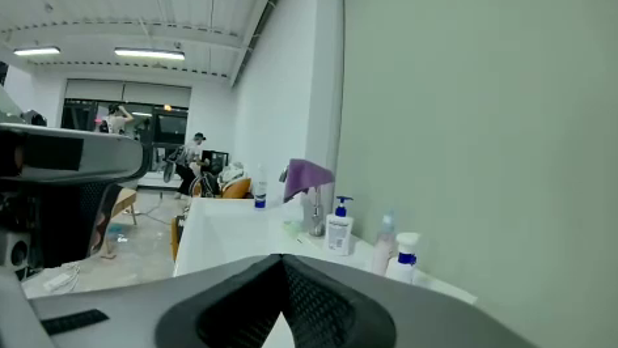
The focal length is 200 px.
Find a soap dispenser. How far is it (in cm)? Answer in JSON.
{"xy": [339, 224], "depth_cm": 51.9}
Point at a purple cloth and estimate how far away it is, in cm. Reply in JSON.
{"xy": [305, 175], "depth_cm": 65.4}
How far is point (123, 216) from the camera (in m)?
2.21
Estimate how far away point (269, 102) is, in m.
1.66
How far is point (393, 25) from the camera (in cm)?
67.0
